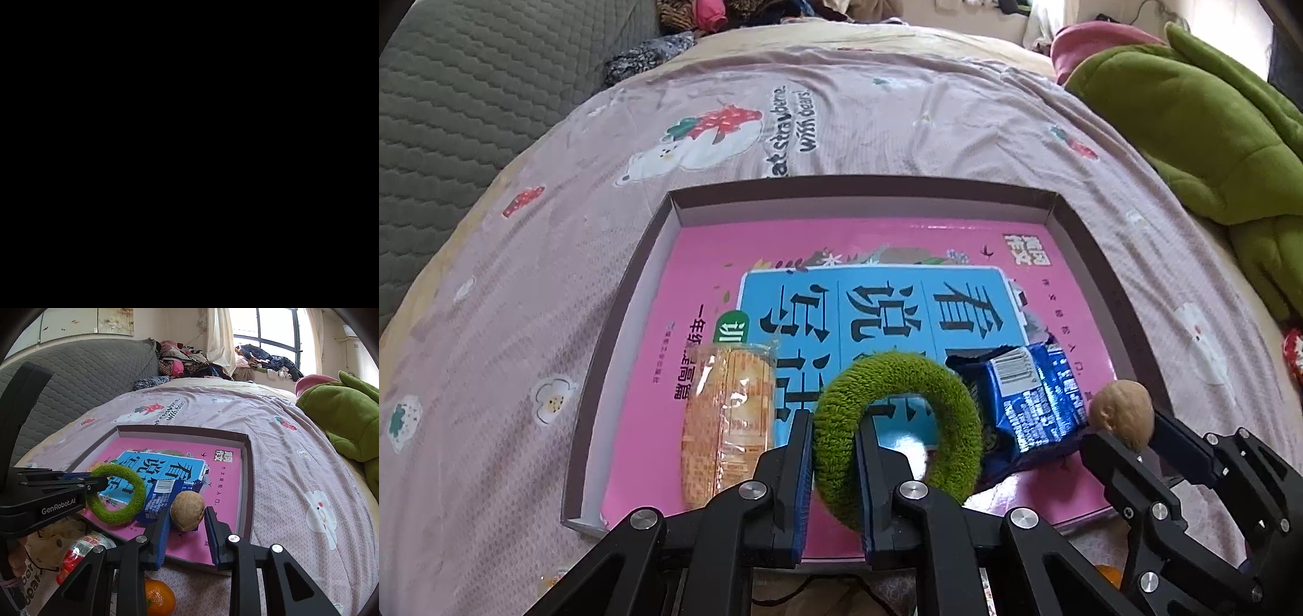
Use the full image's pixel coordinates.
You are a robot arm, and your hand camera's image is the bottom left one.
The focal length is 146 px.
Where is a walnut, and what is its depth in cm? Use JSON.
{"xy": [188, 510], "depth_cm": 10.6}
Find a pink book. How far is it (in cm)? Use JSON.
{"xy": [227, 473], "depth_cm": 20.9}
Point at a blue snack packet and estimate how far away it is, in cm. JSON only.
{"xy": [161, 497], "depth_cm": 15.4}
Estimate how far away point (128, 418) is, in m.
0.41
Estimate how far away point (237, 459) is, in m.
0.23
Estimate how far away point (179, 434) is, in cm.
28.2
